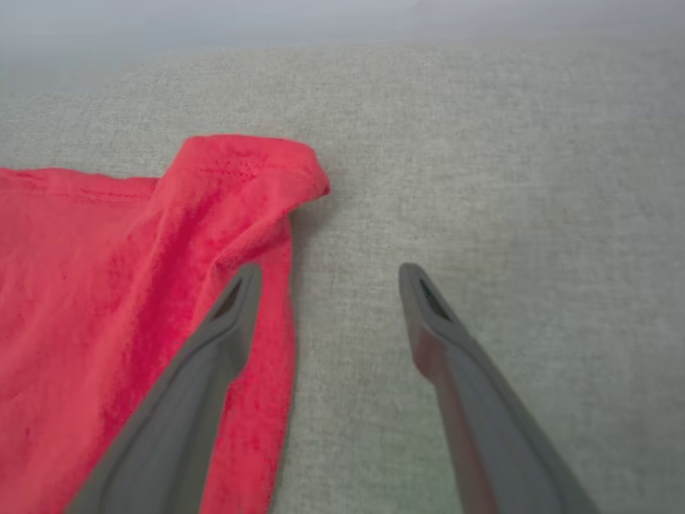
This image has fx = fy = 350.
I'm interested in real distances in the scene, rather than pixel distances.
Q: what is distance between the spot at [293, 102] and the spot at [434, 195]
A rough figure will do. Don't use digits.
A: ten centimetres
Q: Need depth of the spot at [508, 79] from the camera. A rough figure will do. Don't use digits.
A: twenty centimetres
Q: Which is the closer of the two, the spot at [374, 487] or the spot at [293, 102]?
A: the spot at [374, 487]
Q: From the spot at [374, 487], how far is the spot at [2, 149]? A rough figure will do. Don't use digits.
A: thirty-one centimetres
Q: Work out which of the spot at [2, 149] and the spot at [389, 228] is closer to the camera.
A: the spot at [389, 228]
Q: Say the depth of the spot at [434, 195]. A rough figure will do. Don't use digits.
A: seventeen centimetres
